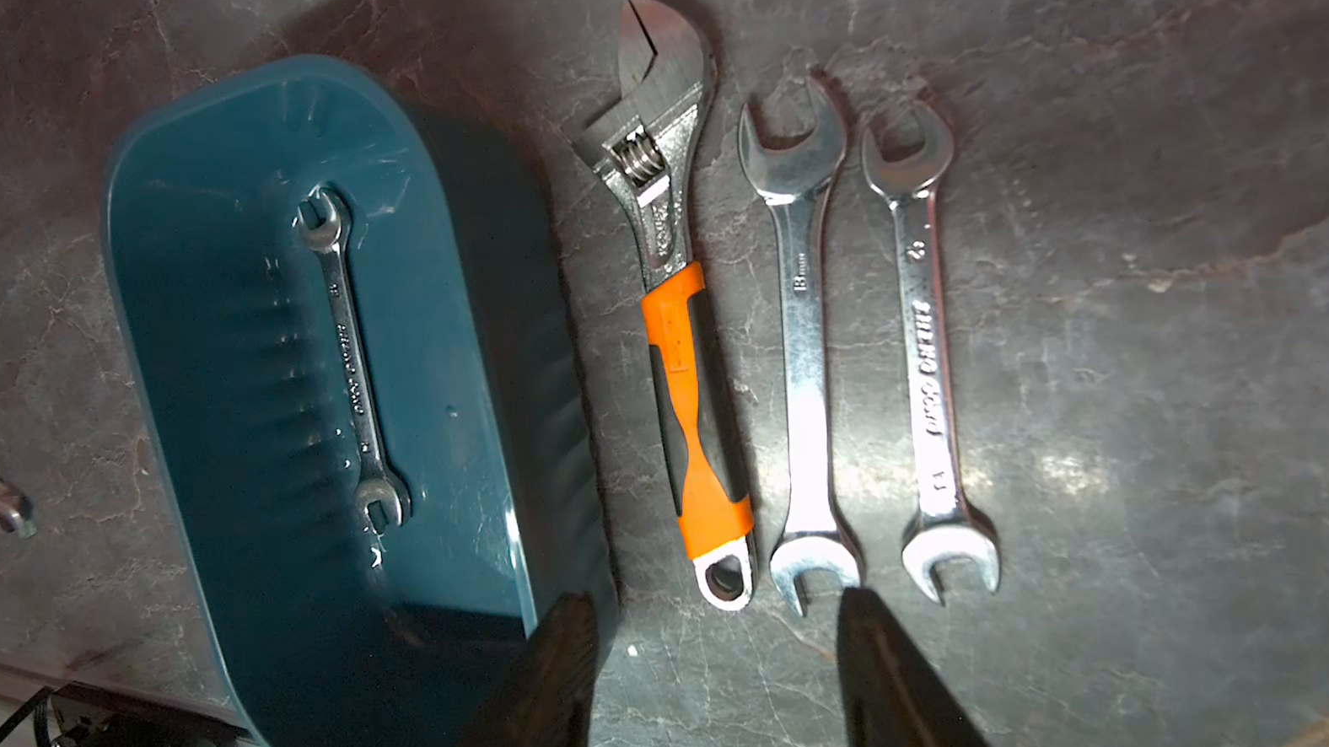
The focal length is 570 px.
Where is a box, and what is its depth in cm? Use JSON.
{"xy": [477, 334], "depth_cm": 16.0}
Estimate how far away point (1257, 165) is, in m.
0.147
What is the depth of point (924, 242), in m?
0.174
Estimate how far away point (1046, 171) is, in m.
0.164
